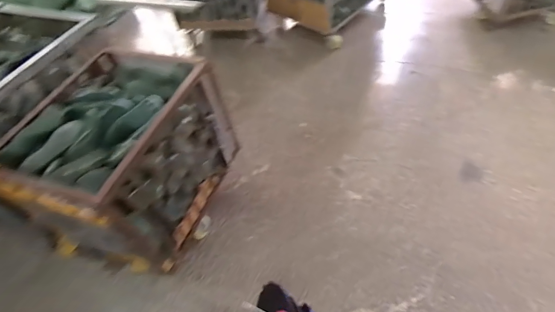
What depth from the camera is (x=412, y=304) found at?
4.195ft

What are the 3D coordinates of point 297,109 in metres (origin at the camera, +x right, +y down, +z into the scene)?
(0.126, -0.287, 1.990)

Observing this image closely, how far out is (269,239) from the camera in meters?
1.523

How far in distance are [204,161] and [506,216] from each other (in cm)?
133.3

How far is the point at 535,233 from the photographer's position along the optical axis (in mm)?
1351

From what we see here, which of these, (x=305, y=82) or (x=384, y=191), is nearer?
(x=384, y=191)

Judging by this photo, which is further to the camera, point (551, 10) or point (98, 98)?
point (551, 10)

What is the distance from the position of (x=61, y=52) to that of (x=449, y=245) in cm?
176.4

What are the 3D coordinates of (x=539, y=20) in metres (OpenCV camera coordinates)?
(1.846, -0.955, 2.142)

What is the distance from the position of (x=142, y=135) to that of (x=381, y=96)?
1.445 m

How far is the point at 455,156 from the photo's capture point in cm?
162.3

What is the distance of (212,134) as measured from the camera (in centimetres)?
141.3

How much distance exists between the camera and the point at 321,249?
4.746ft

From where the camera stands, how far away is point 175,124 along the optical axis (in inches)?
45.70

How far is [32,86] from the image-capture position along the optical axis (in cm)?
130.6

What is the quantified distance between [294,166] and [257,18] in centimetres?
123.3

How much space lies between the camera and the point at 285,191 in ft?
5.483

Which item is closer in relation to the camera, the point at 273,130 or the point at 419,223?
the point at 419,223

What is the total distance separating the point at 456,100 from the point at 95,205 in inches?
74.27

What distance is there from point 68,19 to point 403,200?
252.9 centimetres

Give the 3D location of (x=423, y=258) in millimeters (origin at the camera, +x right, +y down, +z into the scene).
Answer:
(617, 431, 1376)

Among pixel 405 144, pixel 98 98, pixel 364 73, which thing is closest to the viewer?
pixel 98 98

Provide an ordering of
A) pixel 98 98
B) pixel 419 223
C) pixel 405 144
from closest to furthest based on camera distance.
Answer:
pixel 98 98
pixel 419 223
pixel 405 144
